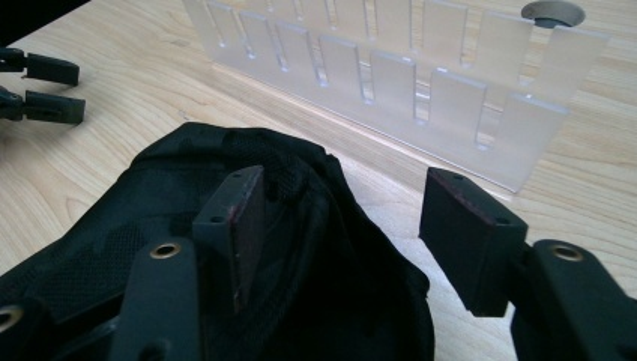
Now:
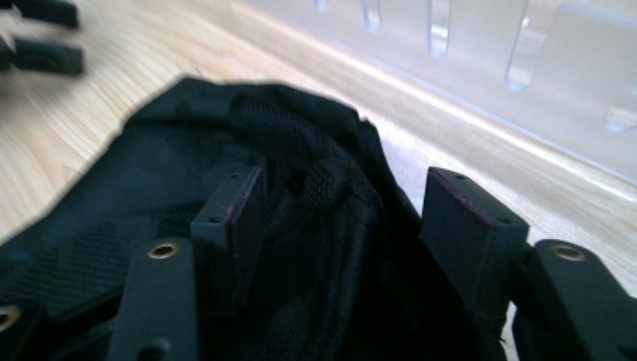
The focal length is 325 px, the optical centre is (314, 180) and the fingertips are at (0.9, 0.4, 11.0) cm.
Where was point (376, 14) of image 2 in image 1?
[323, 72]
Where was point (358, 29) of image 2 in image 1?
[312, 84]
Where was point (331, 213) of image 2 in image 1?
[296, 203]
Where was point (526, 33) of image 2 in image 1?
[418, 83]
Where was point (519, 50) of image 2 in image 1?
[417, 96]
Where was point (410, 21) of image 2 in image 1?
[347, 77]
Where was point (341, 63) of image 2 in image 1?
[302, 110]
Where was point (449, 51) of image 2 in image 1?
[376, 99]
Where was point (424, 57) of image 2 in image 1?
[360, 104]
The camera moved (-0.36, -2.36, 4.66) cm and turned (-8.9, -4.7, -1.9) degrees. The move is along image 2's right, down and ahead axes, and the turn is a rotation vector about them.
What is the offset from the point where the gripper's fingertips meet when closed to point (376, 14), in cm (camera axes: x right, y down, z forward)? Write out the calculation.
Match in image 1: (323, 72)
Lens distortion: small
Corrected for the turn = (323, 72) rotated by (8.9, 4.7, 1.9) degrees = (356, 12)
Disparity in x = 356 - 376 = -20 px
Pixels from centre = 356 - 314 = 42 px
Depth = (focal length * move right - pixels from centre * move ahead) / disparity = (325 * (-0.36) - 42 * 4.66) / (-20) = (-117 - 195.72) / (-20) = -312.72 / (-20) = 15.6 cm
Right of the camera = (x - centre x) * depth / focal length = (376 - 314) * 15.6 / 325 = 3.0 cm
Down from the camera = (y - centre y) * depth / focal length = (14 - 180) * 15.6 / 325 = -8.0 cm
Offset = (right, down, depth) - fingertips = (3.0, -8.0, 15.6) - (0.9, 0.4, 11.0) = (2.1, -8.4, 4.6) cm
Between the fingers? no
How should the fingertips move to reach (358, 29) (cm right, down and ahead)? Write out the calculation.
Match in image 1: (312, 84)
Lens distortion: small
Corrected for the turn = (312, 84) rotated by (8.9, 4.7, 1.9) degrees = (344, 26)
Disparity in x = 344 - 358 = -14 px
Pixels from centre = 344 - 314 = 30 px
Depth = (focal length * move right - pixels from centre * move ahead) / disparity = (325 * (-0.36) - 30 * 4.66) / (-14) = (-117 - 139.8) / (-14) = -256.8 / (-14) = 18.3 cm
Right of the camera = (x - centre x) * depth / focal length = (358 - 314) * 18.3 / 325 = 2.5 cm
Down from the camera = (y - centre y) * depth / focal length = (29 - 180) * 18.3 / 325 = -8.5 cm
Offset = (right, down, depth) - fingertips = (2.5, -8.5, 18.3) - (0.9, 0.4, 11.0) = (1.6, -8.9, 7.3) cm
Between the fingers? no
